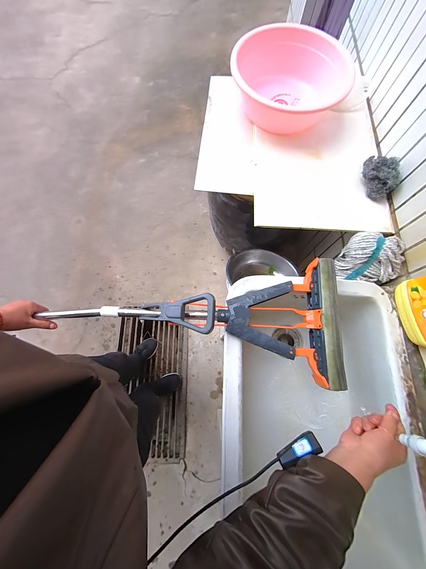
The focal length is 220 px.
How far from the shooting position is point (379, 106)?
0.788 meters

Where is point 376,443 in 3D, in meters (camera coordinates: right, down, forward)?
(0.265, 0.258, 0.358)

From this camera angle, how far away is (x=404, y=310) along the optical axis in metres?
0.505

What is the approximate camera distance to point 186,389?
1265mm

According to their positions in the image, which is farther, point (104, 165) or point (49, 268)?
point (104, 165)

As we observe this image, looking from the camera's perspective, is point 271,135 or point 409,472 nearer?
point 409,472

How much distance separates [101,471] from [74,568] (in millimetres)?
61

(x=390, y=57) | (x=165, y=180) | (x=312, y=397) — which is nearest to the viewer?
(x=312, y=397)

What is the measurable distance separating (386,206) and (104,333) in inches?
59.62

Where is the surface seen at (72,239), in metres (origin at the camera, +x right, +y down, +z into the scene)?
(-1.014, -0.324, 1.589)

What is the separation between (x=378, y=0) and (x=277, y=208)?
926 mm

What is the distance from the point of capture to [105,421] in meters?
0.247

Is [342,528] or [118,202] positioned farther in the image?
[118,202]

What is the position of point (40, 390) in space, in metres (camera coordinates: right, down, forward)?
(-0.166, 0.102, 0.212)

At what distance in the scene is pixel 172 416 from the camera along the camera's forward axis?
1270 millimetres

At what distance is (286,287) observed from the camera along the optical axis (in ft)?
1.633

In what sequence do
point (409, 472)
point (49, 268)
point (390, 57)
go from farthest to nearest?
point (49, 268)
point (390, 57)
point (409, 472)

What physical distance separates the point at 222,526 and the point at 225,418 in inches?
7.45

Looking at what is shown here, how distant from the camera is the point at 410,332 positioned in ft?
1.635

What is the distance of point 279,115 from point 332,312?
0.674 metres

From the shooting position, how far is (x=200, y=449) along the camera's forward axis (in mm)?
1206

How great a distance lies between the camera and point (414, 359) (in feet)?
1.652

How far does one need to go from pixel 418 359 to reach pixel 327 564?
444mm
